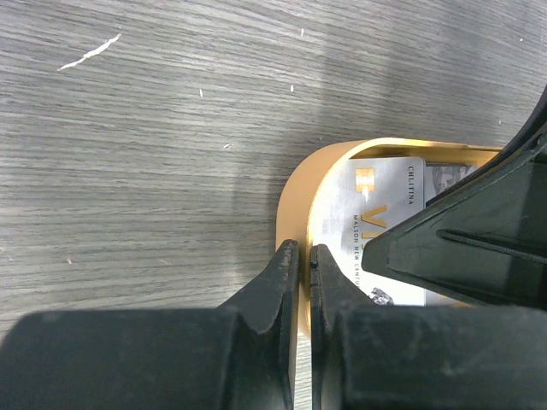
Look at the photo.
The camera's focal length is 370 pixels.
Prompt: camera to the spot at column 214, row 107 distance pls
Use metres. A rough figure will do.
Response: Looks like 0.16 m.

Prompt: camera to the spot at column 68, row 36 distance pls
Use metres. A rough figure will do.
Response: Looks like 0.14 m.

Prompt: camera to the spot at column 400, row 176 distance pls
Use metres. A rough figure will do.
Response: Looks like 0.18 m.

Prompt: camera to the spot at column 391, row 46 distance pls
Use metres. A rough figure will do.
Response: Looks like 0.19 m.

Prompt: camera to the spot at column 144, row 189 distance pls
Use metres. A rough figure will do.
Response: Looks like 0.16 m.

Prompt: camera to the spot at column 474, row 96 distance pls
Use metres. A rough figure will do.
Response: Looks like 0.22 m.

